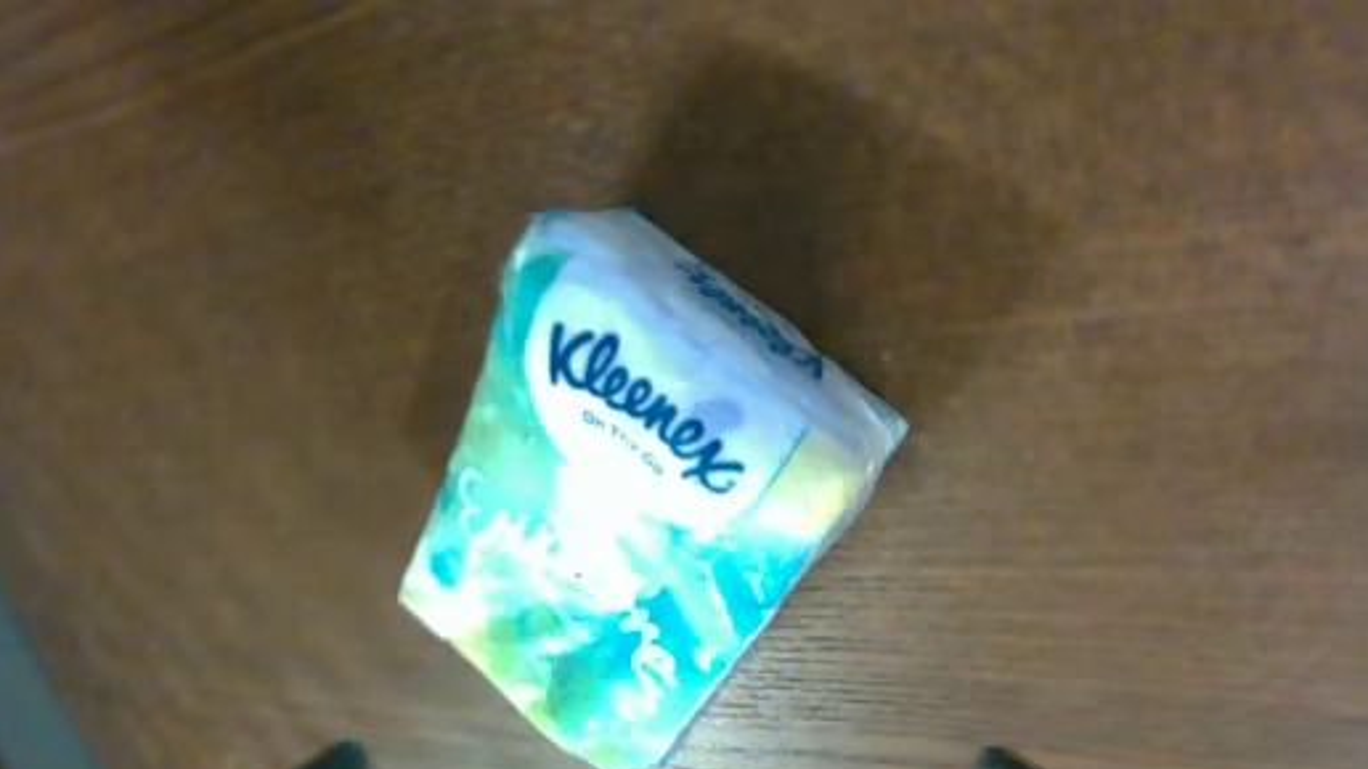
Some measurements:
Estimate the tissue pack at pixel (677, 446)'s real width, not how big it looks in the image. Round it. I'd estimate 5 cm.
